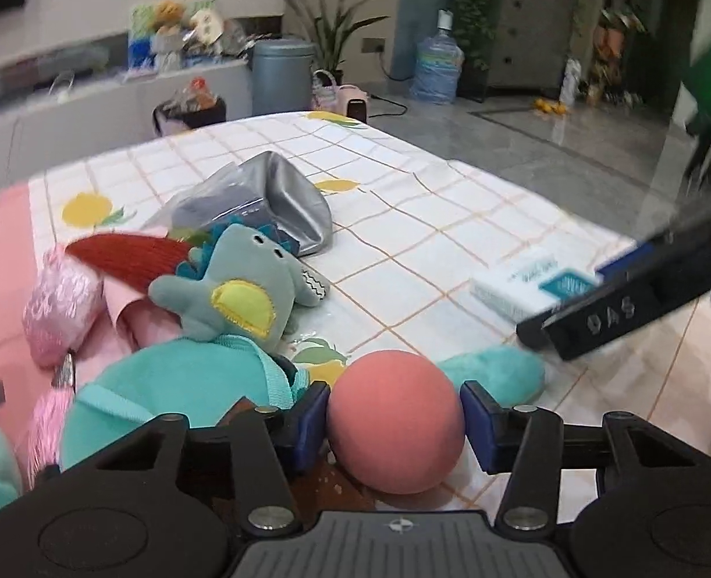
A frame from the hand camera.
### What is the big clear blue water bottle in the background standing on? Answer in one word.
Floor

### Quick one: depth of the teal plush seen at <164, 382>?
15.1 cm or so.

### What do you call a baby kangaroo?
A joey

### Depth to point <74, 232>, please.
Looks like 28.8 cm.

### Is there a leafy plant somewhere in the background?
Yes, there is

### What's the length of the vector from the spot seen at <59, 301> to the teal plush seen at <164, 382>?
Close to 8.6 cm.

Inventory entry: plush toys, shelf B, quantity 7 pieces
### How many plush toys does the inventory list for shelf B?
7 pieces

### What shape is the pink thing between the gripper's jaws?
Round, like a sphere

